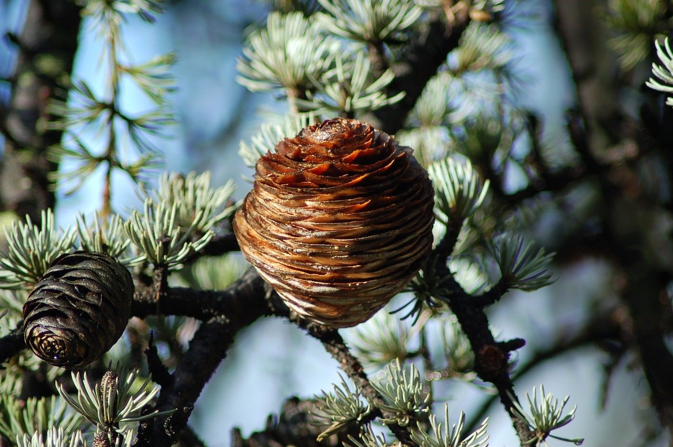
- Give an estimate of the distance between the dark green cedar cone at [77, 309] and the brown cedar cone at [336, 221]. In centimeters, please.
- 8.4 cm.
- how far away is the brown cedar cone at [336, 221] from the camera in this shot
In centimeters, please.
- 27.8 cm.
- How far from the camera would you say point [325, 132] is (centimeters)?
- 29.6 cm.
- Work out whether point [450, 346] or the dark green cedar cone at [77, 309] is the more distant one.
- Point [450, 346].
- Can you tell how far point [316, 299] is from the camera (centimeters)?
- 28.4 cm.
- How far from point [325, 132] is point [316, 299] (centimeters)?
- 5.5 cm.
